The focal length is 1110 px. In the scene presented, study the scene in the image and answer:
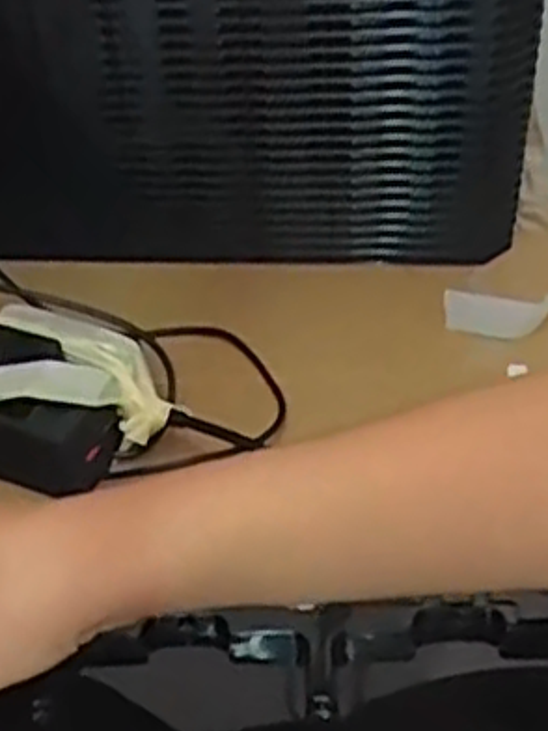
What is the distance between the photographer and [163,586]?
13.60 inches

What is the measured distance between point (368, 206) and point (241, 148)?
7.4 centimetres

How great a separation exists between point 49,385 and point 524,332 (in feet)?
0.808

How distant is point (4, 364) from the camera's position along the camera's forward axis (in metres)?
0.500

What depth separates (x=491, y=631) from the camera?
1.431 feet

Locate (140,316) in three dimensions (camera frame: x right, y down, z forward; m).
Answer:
(-0.072, -0.027, 0.597)

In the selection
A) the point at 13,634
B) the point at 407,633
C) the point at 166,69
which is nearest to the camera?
the point at 13,634

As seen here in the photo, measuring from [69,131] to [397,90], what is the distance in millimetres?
174

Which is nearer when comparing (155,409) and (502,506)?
(502,506)

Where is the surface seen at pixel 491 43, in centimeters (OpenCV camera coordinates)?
(10.4, -15.5, 54.7)

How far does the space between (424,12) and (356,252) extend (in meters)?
0.139

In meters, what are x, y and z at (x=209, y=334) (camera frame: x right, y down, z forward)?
(-0.034, -0.016, 0.583)

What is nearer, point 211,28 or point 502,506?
point 502,506

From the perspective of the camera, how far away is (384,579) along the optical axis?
1.197 feet

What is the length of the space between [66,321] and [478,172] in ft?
0.752

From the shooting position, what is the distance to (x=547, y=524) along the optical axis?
0.362 m

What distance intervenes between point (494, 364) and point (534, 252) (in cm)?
9.4

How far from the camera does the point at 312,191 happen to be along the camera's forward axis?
597 millimetres

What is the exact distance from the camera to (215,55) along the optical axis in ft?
1.798

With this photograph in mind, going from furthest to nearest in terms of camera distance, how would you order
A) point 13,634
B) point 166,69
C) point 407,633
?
point 166,69 > point 407,633 > point 13,634

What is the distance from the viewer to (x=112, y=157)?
60.0 centimetres

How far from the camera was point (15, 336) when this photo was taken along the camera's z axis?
0.512m

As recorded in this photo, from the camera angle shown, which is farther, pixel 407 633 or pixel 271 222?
pixel 271 222
